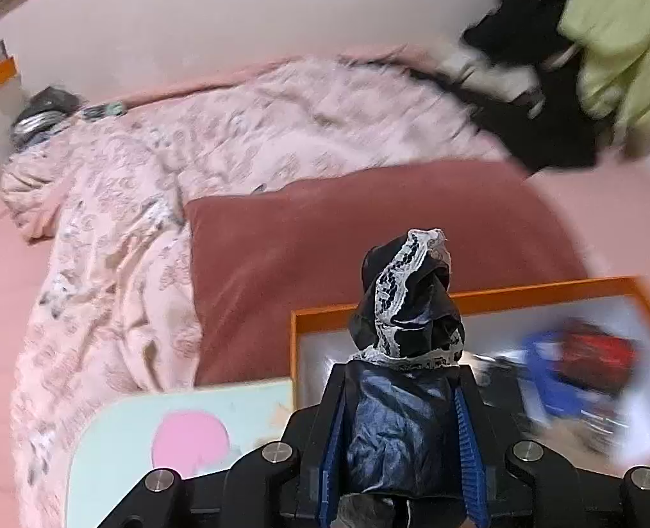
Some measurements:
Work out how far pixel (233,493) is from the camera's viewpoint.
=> Around 0.064 metres.
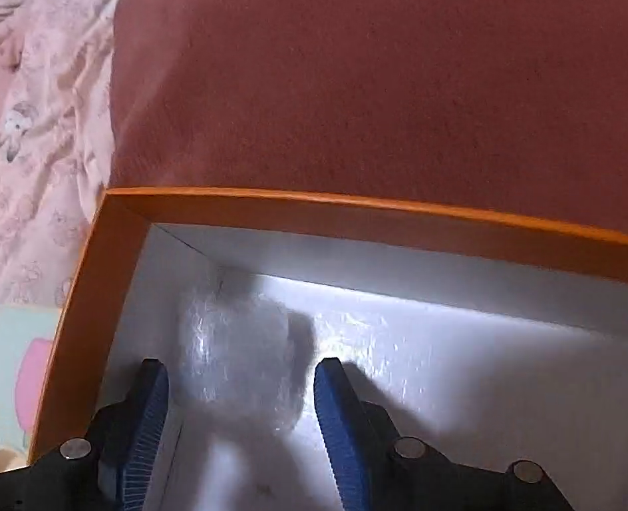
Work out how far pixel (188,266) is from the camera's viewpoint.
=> Around 0.119 metres.
